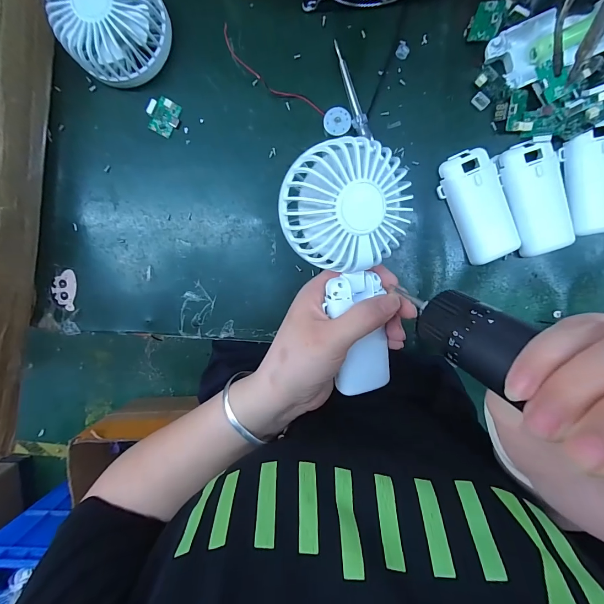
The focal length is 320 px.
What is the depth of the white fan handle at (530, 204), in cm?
27.6
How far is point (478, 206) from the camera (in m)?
0.271
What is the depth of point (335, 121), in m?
0.278
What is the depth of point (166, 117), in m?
0.280
